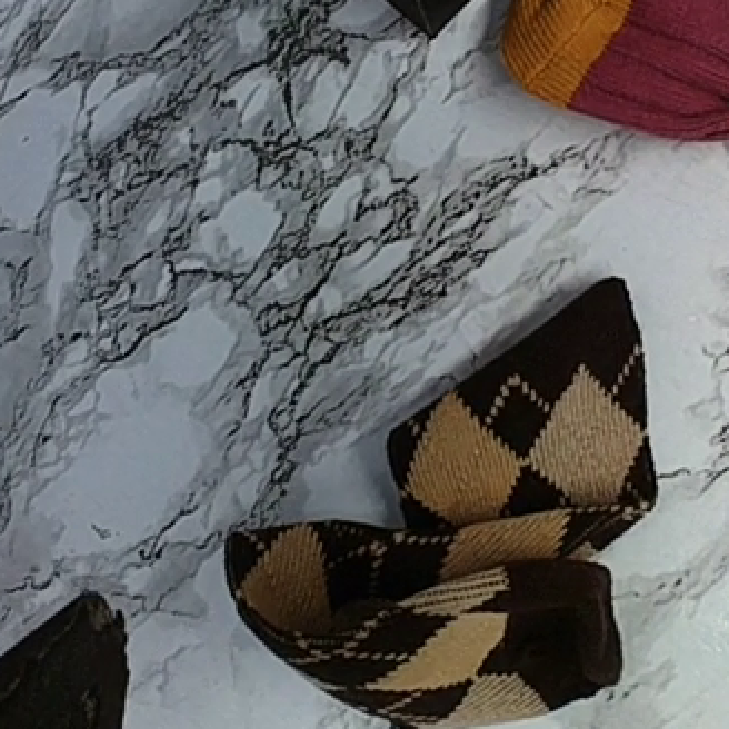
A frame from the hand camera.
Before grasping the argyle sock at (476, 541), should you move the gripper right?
Yes
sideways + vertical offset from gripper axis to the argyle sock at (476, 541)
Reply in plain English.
Move the gripper 0.011 metres to the right and 0.069 metres down.
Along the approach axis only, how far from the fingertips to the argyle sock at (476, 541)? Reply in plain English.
Looks like 0.086 metres.
